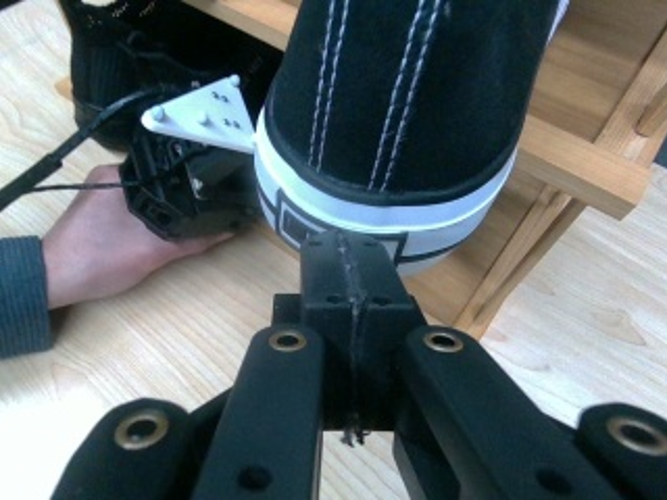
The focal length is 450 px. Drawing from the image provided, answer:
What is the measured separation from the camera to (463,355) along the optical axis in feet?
0.239

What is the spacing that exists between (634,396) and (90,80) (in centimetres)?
46.6

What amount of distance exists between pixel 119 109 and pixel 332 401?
0.236m

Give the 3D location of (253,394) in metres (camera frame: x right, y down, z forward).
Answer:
(-0.011, 0.020, 0.061)

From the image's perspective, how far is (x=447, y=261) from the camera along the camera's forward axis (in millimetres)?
365

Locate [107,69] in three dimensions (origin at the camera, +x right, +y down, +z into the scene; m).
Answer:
(-0.179, -0.143, 0.341)

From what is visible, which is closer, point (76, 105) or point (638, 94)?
point (638, 94)

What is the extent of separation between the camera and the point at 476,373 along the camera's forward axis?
0.223ft

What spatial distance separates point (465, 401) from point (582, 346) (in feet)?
1.075

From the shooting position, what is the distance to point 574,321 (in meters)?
0.352

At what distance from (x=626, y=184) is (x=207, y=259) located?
0.909ft

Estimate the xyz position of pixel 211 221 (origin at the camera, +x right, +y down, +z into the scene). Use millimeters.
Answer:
(-79, -18, 288)

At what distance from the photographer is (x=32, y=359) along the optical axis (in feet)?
0.987

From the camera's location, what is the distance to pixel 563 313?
356mm

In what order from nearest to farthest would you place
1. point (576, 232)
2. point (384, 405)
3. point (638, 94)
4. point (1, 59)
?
point (384, 405) → point (638, 94) → point (576, 232) → point (1, 59)

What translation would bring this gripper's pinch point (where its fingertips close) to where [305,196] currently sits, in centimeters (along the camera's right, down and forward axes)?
(-0.8, -2.4, 3.6)

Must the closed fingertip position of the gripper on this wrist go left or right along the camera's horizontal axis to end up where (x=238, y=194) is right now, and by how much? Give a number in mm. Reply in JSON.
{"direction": "left", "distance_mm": 60}

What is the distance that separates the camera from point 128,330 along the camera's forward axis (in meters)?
0.318

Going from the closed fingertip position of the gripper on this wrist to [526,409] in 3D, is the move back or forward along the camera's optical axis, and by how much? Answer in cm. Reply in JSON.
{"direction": "back", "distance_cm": 5.2}

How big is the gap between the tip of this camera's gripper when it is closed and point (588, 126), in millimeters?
140

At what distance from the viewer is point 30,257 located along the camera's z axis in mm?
266

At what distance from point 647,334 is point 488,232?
132 millimetres

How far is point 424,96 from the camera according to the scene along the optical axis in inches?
4.93

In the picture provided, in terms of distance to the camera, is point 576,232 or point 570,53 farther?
point 576,232

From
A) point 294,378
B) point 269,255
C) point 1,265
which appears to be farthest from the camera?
point 269,255

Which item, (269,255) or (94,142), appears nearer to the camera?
(269,255)
